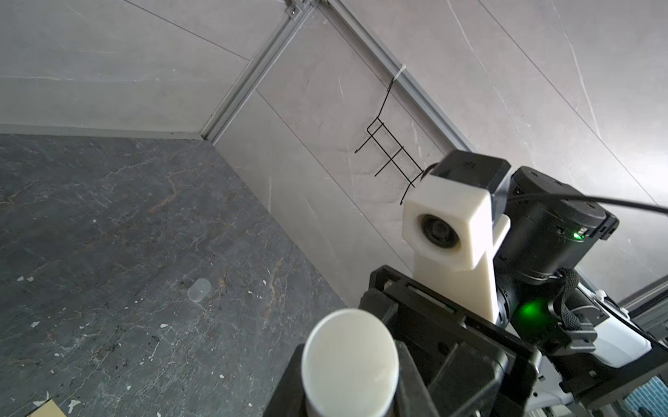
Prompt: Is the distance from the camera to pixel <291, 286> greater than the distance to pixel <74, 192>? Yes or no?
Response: yes

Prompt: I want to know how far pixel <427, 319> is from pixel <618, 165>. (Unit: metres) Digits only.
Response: 0.705

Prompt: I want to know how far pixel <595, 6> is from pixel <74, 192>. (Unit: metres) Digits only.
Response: 0.979

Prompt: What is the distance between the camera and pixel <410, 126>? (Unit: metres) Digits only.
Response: 0.662

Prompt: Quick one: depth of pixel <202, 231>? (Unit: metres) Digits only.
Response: 0.554

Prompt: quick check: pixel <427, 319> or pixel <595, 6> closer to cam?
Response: pixel <427, 319>

